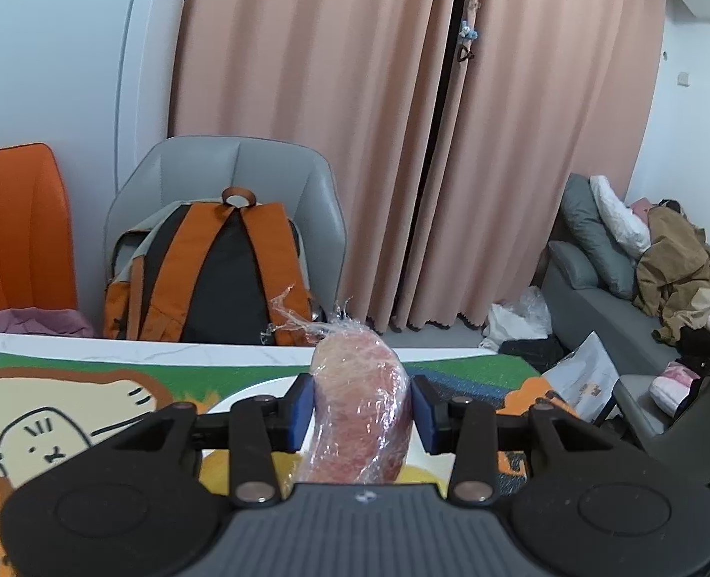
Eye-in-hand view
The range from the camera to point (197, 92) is 42.5in.
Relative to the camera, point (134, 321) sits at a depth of 19.6in.
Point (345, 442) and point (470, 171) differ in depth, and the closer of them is point (345, 442).
